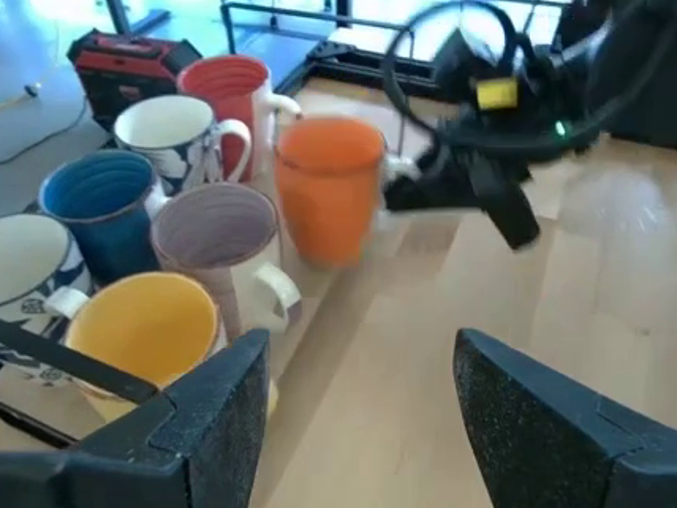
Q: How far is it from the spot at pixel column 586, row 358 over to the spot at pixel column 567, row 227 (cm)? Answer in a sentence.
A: They're about 16.8 centimeters apart.
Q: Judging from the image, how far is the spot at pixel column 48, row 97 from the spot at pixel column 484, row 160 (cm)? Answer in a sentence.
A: The distance is about 270.7 centimeters.
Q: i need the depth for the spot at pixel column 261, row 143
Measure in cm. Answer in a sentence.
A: It's roughly 50.6 centimeters from the lens.
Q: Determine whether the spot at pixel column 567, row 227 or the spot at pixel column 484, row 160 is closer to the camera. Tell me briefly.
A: Looks like the spot at pixel column 484, row 160.
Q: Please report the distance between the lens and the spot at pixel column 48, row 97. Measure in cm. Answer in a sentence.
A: It's roughly 244.8 centimeters from the lens.
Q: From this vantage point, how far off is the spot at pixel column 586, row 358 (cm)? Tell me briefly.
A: 44.5 centimeters, roughly.
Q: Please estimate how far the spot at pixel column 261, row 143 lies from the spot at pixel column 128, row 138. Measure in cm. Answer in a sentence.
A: I'd say 13.3 centimeters.
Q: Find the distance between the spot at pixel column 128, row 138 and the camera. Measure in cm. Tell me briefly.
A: Roughly 41.8 centimeters.
